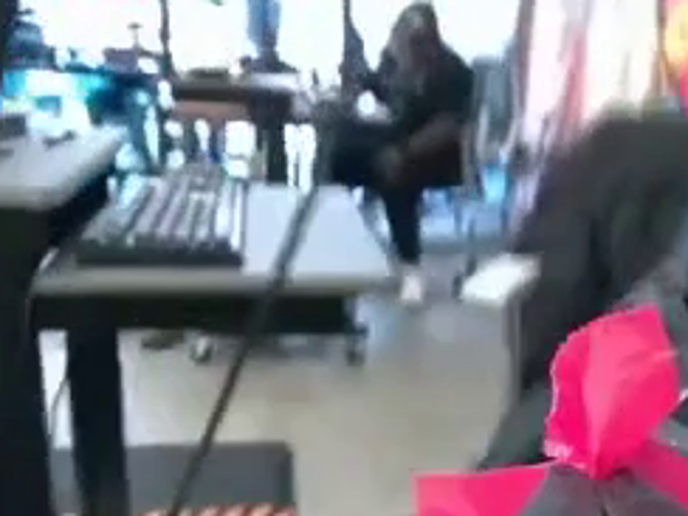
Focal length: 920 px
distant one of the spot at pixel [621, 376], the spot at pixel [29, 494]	The spot at pixel [29, 494].
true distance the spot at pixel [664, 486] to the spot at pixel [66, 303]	88 cm.
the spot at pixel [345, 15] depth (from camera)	369 cm.
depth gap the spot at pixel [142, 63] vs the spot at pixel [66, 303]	266 cm.
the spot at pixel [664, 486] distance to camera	10 cm.
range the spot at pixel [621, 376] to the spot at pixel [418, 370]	319 cm.
